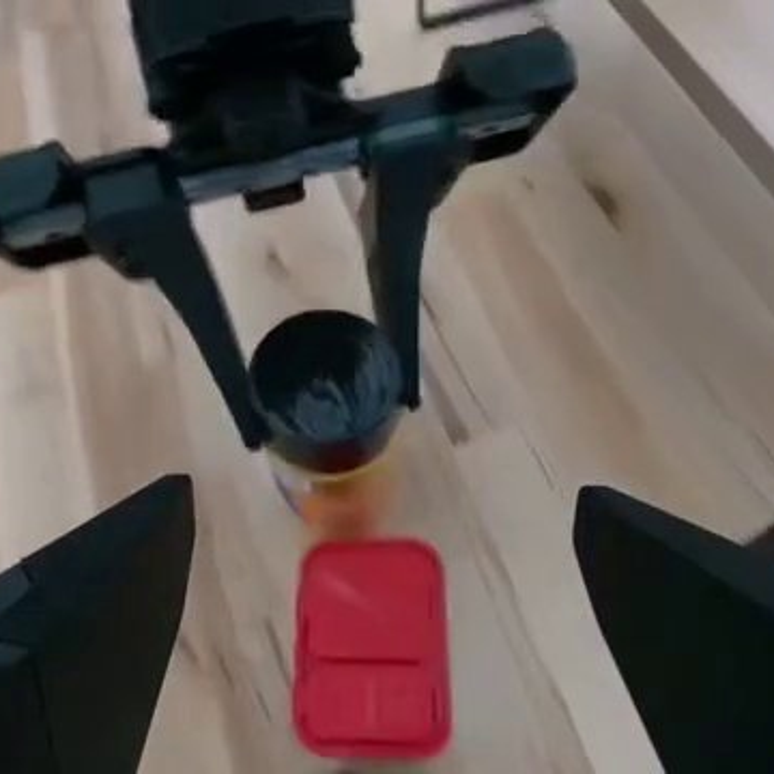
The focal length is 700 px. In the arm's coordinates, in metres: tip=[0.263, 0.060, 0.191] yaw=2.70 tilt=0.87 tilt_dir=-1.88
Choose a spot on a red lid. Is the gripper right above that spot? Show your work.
Red lid: at (370, 689)
Going straight down, the gripper lands at: (416, 643)
Error right in the picture ≈ -0.015 m
Error up in the picture ≈ -0.013 m
Picture right, in the arm's axes = (cos(yaw), sin(yaw)) = (cos(2.70), sin(2.70)) = (-0.904, 0.427)
Picture up, in the arm's axes = (-sin(yaw), cos(yaw)) = (-0.427, -0.904)
Move = error right × picture right + error up × picture up = -0.015 × (-0.904, 0.427) + (-0.013) × (-0.427, -0.904) = (0.019, 0.005) m
New position = tip + move = (0.263, 0.060) + (0.019, 0.005) = (0.282, 0.065) m
Length of the move = √(0.019² + 0.005²) = 0.01965 m
Lined up (within 0.02 m)? 0.01965 < 0.02, so yes
